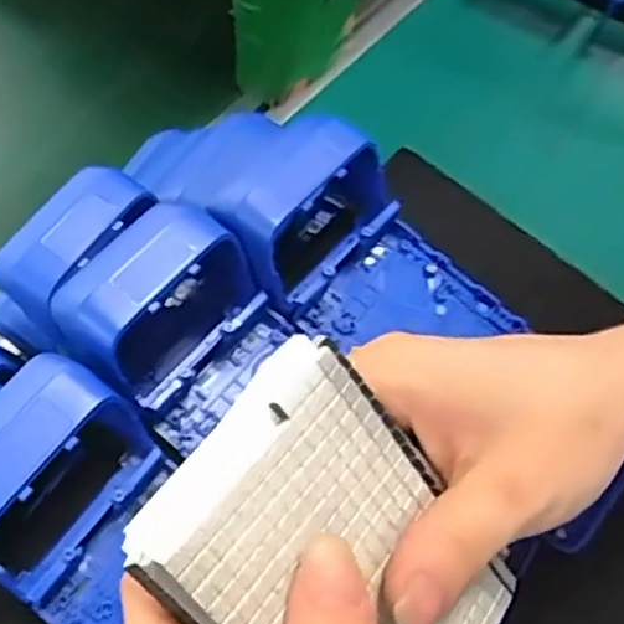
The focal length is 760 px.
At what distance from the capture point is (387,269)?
39.3 cm

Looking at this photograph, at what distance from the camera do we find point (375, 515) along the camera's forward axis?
0.23 m

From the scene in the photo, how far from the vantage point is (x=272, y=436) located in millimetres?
213

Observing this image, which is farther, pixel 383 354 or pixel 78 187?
pixel 78 187

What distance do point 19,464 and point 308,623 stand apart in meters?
0.13

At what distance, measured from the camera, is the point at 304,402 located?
21.8cm

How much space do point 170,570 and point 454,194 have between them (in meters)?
0.30

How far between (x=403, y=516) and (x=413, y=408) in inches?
1.31

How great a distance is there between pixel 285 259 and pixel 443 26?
11.42 inches

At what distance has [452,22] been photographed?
24.46 inches

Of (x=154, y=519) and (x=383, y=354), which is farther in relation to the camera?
(x=383, y=354)

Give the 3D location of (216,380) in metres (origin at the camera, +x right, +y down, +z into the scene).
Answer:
(-0.045, 0.032, 0.345)

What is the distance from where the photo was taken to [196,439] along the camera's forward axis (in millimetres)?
326

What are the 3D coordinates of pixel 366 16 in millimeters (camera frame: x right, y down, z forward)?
(38, -228, 629)

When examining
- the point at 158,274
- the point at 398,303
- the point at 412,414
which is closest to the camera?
the point at 412,414

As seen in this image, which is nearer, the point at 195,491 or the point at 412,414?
the point at 195,491

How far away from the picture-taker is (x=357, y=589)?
7.92 inches

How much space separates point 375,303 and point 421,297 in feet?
0.08

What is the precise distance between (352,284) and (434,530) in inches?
6.97

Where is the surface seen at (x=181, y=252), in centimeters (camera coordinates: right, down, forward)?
(-5.7, -2.5, 32.3)

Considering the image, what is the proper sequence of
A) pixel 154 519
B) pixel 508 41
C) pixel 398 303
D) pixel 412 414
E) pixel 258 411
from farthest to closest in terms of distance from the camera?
pixel 508 41 → pixel 398 303 → pixel 412 414 → pixel 258 411 → pixel 154 519

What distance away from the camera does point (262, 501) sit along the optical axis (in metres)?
0.21

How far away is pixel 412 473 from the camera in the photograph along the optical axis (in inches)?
9.43
